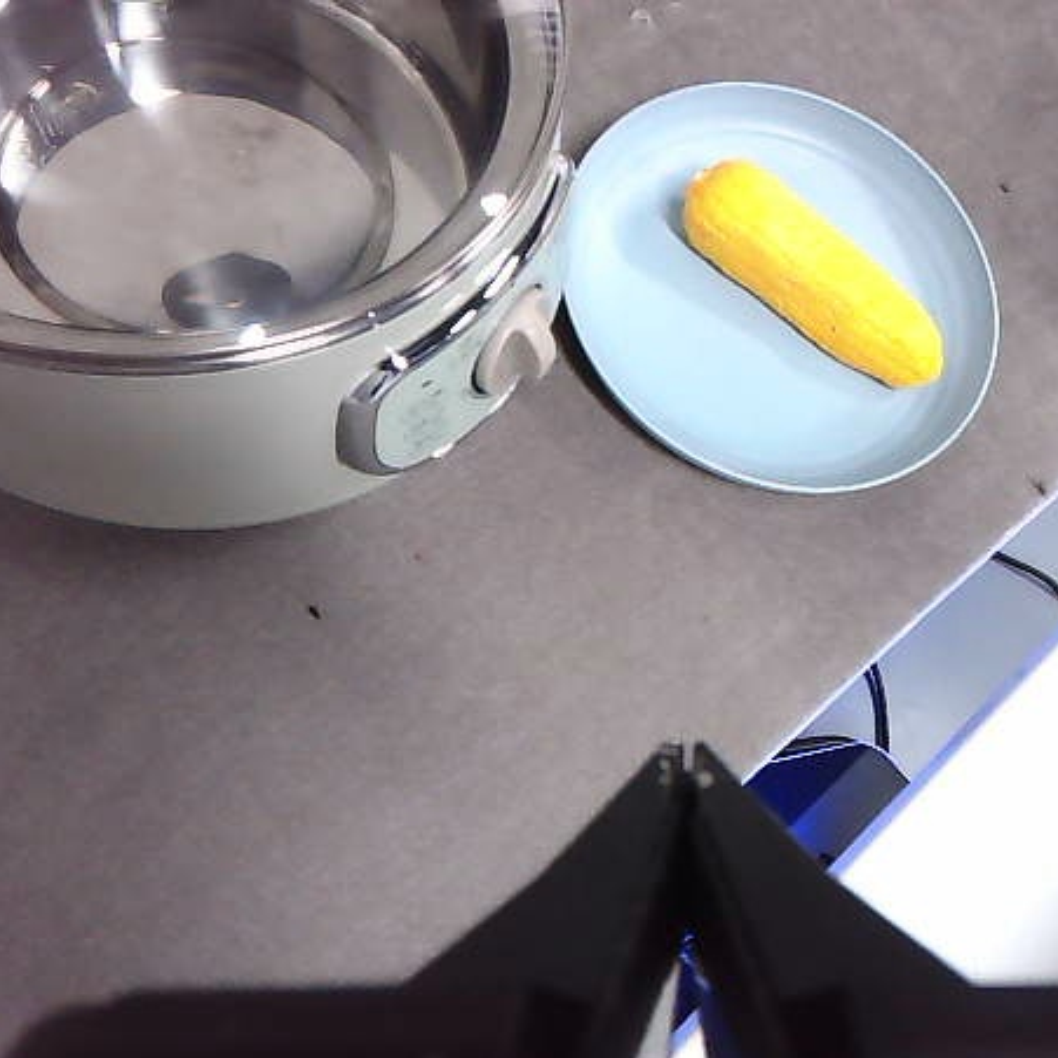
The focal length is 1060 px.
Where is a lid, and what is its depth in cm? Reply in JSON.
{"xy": [167, 186], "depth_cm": 39.8}
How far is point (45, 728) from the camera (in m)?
0.355
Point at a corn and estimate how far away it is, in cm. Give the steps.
Pixel: (747, 221)
Opposite edges: (693, 180), (940, 372)
Span in the image = √((940 − 693)² + (372 − 180)²) = 313 px
Real span ≈ 13.3 cm
Depth = focal length × real span / span in the image = 1060 × 13.3 / 313 = 45.0 cm
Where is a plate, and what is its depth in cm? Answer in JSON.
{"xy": [730, 388], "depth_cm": 45.2}
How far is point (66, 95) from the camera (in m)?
0.379
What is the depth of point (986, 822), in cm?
42.0
